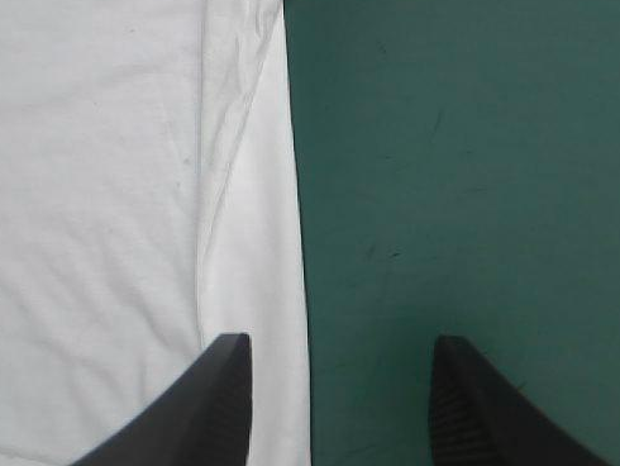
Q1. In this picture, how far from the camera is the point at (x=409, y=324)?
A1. around 33.2 cm

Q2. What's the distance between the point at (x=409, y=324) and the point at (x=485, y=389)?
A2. around 23.8 cm

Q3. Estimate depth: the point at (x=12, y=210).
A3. around 38.6 cm

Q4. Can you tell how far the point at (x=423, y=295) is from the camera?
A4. around 33.3 cm

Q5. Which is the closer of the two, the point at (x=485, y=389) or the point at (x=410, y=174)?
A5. the point at (x=485, y=389)

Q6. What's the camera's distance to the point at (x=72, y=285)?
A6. around 37.1 cm

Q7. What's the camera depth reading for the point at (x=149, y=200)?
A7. around 37.0 cm

